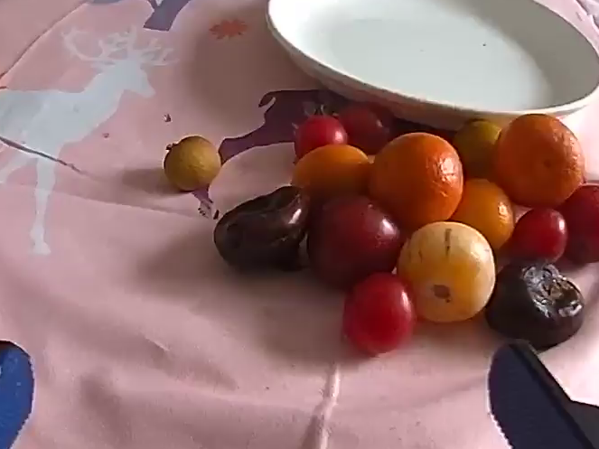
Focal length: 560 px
[request] Is the x-value of the red tomato at column 379, row 317 larger than that of the small yellow fruit at column 193, row 163 in the image?
[reply] yes
[request] In the camera image, which one lacks the other on its left side: the small yellow fruit at column 193, row 163 or the red tomato at column 379, row 317?
[reply] the small yellow fruit
[request] Which side should I shove the white plate at column 444, row 48 from, left or right, so it slides out of the frame across the closer side edge?
[reply] left
